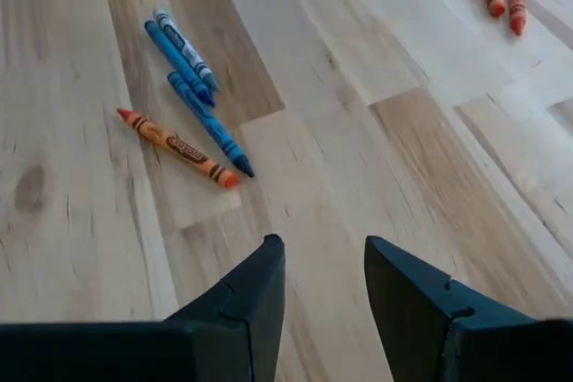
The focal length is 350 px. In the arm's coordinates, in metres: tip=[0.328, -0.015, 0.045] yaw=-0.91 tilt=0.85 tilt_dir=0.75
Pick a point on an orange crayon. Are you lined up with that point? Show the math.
Orange crayon: pixel (520, 22)
Going straight down, the gripper lands at: (332, 288)
Error right in the image ≈ 0.126 m
Error up in the image ≈ 0.163 m
Image right, in the arm's axes = (cos(yaw), sin(yaw)) = (cos(-0.91), sin(-0.91)) = (0.614, -0.790)
Image up, in the arm's axes = (-sin(yaw), cos(yaw)) = (0.790, 0.614)
Move = error right × image right + error up × image up = 0.126 × (0.614, -0.790) + 0.163 × (0.790, 0.614) = (0.206, 0.001) m
Target = tip + move = (0.328, -0.015) + (0.206, 0.001) = (0.534, -0.014) m
Distance to move = √(0.206² + 0.001²) = 0.206 m
Lined up (within 0.02 m)? 0.206 ≥ 0.02, so no
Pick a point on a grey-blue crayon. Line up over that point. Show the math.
Grey-blue crayon: pixel (165, 20)
Going straight down, the gripper lands at: (332, 288)
Error right in the image ≈ -0.108 m
Error up in the image ≈ 0.182 m
Image right, in the arm's axes = (cos(yaw), sin(yaw)) = (cos(-0.91), sin(-0.91)) = (0.614, -0.790)
Image up, in the arm's axes = (-sin(yaw), cos(yaw)) = (0.790, 0.614)
Move = error right × image right + error up × image up = -0.108 × (0.614, -0.790) + 0.182 × (0.790, 0.614) = (0.077, 0.197) m
Target = tip + move = (0.328, -0.015) + (0.077, 0.197) = (0.405, 0.182) m
Distance to move = √(0.077² + 0.197²) = 0.212 m
Lined up before the move (within 0.02 m)? 0.212 ≥ 0.02, so no
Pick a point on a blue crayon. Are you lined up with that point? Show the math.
Blue crayon: pixel (167, 48)
Going straight down, the gripper lands at: (332, 288)
Error right in the image ≈ -0.102 m
Error up in the image ≈ 0.157 m
Image right, in the arm's axes = (cos(yaw), sin(yaw)) = (cos(-0.91), sin(-0.91)) = (0.614, -0.790)
Image up, in the arm's axes = (-sin(yaw), cos(yaw)) = (0.790, 0.614)
Move = error right × image right + error up × image up = -0.102 × (0.614, -0.790) + 0.157 × (0.790, 0.614) = (0.061, 0.177) m
Target = tip + move = (0.328, -0.015) + (0.061, 0.177) = (0.389, 0.162) m
Distance to move = √(0.061² + 0.177²) = 0.187 m
Lined up (within 0.02 m)? 0.187 ≥ 0.02, so no
